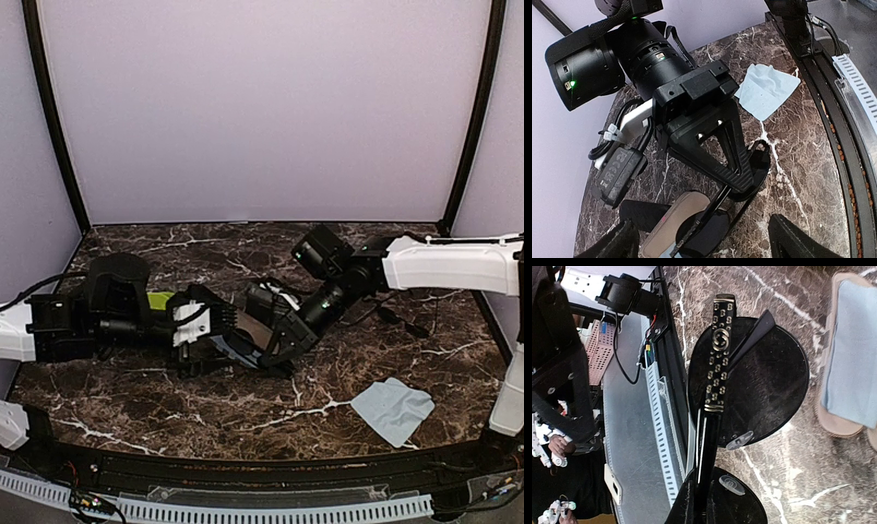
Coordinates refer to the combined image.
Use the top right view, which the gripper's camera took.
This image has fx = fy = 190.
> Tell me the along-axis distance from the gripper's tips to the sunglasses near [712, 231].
37 mm
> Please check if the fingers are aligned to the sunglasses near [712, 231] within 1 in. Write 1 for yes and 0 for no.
0
